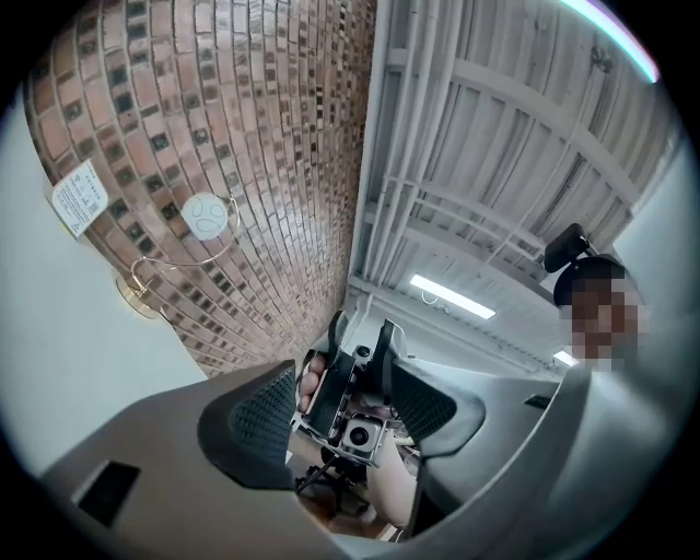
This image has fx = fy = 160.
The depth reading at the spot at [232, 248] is 62 centimetres.
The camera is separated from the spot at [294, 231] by 97 centimetres.
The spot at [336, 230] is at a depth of 152 centimetres.
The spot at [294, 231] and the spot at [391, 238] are 140 centimetres apart.
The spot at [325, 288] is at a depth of 196 centimetres.
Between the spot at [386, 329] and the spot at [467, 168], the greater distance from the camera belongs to the spot at [467, 168].
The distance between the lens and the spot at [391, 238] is 204 centimetres.
